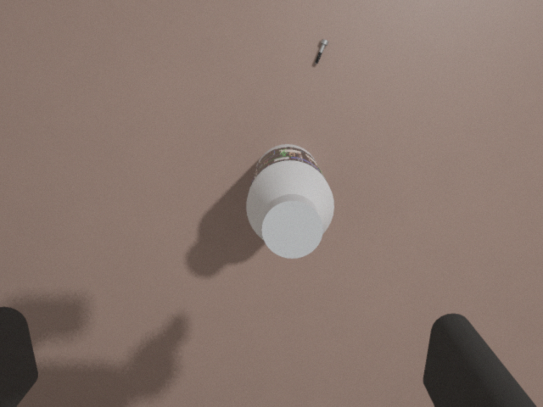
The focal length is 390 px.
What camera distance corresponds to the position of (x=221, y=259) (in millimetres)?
335

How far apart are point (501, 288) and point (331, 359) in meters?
0.162

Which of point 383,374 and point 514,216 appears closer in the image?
point 514,216

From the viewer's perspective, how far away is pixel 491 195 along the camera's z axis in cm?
31.5

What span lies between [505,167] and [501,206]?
0.032 meters

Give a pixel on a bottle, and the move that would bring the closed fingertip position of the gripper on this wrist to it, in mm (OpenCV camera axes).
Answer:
(289,201), offset (19, -37, 90)

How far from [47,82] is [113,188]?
3.64 inches

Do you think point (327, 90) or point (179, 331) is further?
point (179, 331)

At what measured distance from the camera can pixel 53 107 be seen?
0.991ft

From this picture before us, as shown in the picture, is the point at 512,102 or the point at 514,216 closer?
the point at 512,102

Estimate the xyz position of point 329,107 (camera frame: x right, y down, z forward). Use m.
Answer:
(0.045, -0.074, 0.298)

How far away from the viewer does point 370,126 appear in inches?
11.89

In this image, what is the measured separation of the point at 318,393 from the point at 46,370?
0.850 feet

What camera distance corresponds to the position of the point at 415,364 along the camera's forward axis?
361 mm

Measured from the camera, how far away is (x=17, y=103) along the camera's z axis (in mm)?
302

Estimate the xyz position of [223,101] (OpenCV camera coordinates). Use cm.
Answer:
(-3.7, -7.8, 29.9)

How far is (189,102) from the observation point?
0.982 feet

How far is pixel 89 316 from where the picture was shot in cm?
35.2

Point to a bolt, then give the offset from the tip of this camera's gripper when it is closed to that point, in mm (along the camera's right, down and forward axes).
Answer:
[321, 51], offset (46, -147, 187)
